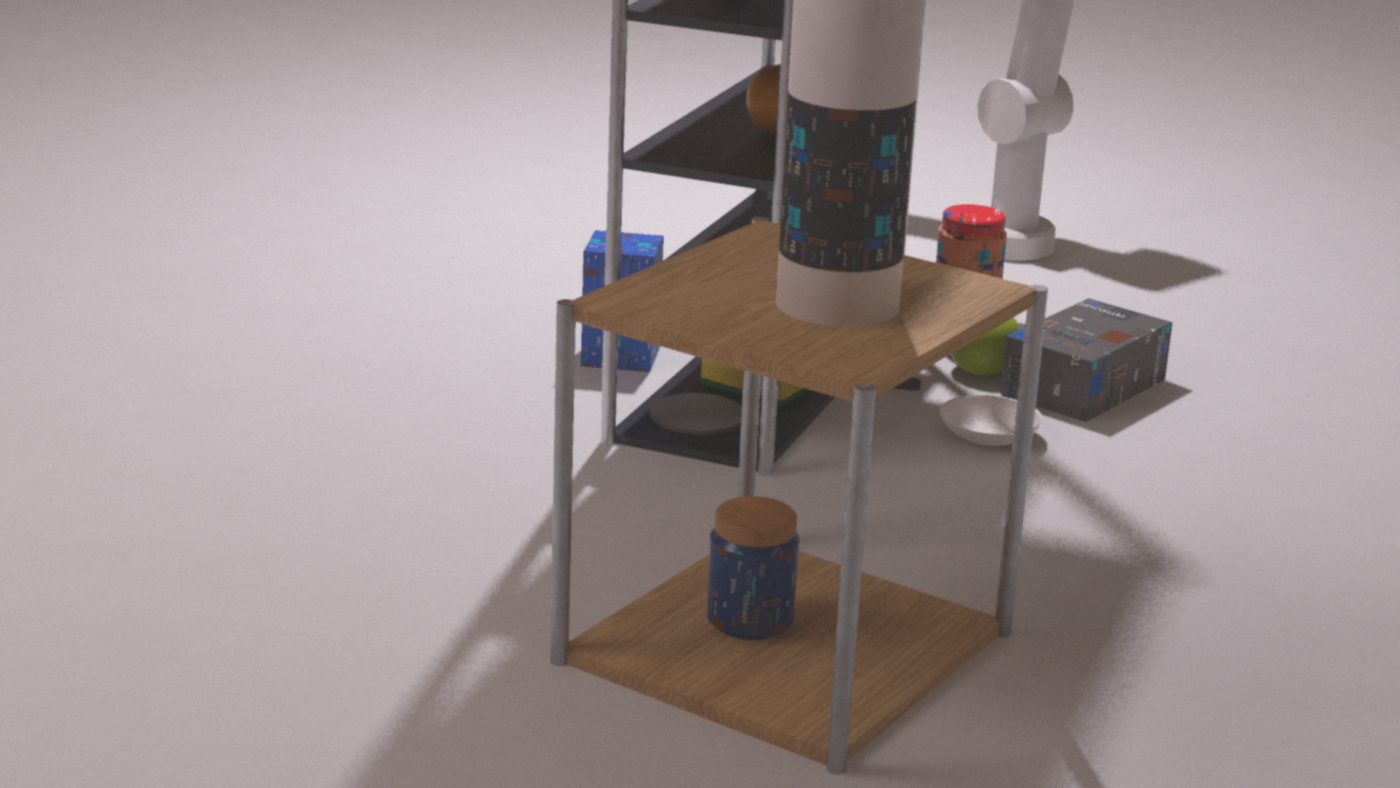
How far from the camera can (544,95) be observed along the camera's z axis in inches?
126.04

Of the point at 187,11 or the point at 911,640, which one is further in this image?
the point at 187,11

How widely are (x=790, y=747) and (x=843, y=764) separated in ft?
0.148

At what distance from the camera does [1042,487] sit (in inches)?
78.66

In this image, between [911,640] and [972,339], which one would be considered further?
[911,640]

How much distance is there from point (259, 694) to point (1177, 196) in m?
1.642

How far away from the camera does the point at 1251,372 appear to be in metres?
2.287

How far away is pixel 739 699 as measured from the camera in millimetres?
1600

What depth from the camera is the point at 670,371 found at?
87.50 inches

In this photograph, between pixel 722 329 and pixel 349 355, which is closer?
pixel 722 329

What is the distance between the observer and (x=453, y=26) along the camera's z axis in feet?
11.746

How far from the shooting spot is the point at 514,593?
176.5 centimetres

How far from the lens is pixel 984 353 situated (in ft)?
7.249

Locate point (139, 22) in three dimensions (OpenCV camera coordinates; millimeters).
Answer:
(-894, -593, 3516)

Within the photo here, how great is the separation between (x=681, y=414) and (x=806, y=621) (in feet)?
1.363

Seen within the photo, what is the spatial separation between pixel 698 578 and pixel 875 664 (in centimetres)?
18.7

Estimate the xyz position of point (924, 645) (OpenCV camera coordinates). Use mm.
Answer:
(172, 193, 1687)
